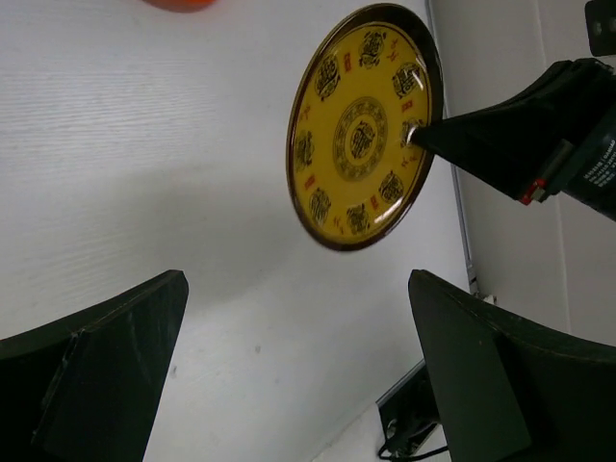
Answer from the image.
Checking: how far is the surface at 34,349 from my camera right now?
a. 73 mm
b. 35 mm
a. 73 mm
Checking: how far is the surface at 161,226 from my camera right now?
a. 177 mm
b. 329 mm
b. 329 mm
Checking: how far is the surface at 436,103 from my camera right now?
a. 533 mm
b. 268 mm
b. 268 mm
